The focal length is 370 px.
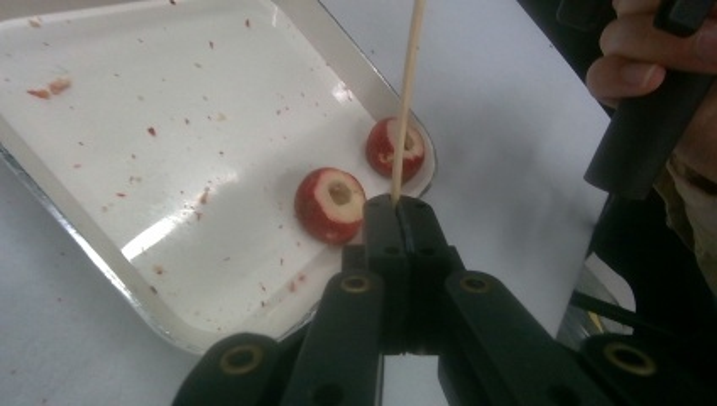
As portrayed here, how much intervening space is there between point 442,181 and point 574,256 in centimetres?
12.2

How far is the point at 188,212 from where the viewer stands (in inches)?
5.07

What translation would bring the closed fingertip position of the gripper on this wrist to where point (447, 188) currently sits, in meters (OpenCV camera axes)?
(0.041, -0.016, 0.098)

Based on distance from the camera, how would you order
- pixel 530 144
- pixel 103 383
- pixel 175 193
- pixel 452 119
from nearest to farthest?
1. pixel 103 383
2. pixel 175 193
3. pixel 452 119
4. pixel 530 144

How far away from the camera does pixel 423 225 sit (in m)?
0.092

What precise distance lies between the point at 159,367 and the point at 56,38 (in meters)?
0.120

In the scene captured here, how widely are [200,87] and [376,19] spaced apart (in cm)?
14.4

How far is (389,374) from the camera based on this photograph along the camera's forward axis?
147mm

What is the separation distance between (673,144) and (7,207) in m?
0.229

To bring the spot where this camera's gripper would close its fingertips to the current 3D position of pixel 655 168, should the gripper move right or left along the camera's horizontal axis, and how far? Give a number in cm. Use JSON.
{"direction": "right", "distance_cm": 10.7}

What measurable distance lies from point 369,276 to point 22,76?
0.436ft

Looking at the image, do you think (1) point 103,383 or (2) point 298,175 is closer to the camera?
(1) point 103,383

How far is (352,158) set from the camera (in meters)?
0.180

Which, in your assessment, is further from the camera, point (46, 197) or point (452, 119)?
point (452, 119)

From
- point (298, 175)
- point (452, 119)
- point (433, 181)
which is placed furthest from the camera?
point (452, 119)

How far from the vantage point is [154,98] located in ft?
0.456

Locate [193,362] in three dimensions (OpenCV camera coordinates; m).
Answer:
(-0.052, 0.050, 0.114)

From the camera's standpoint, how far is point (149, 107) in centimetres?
13.6

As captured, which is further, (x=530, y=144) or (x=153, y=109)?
(x=530, y=144)

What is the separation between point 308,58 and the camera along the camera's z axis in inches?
7.55

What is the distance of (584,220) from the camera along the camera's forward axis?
0.284m

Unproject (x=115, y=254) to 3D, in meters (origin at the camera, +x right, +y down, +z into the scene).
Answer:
(-0.075, 0.016, 0.112)

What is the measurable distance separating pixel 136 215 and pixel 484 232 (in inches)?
6.87

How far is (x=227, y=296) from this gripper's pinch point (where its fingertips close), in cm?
6.1

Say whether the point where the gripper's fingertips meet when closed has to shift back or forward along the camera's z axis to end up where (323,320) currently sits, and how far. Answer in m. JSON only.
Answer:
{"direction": "back", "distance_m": 0.053}

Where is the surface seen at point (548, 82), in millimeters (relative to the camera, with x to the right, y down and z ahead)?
(186, -119, 358)

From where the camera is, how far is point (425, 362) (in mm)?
158
